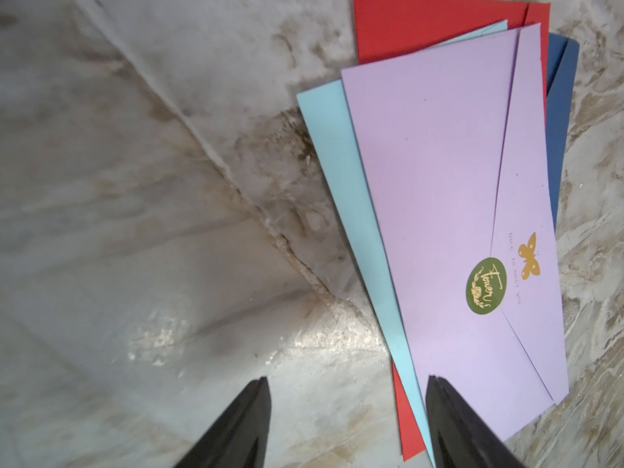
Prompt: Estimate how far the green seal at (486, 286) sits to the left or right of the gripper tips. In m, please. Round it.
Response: Estimate: 0.08 meters right.

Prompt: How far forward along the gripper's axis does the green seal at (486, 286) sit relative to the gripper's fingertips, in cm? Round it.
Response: 7 centimeters in the pointing direction.

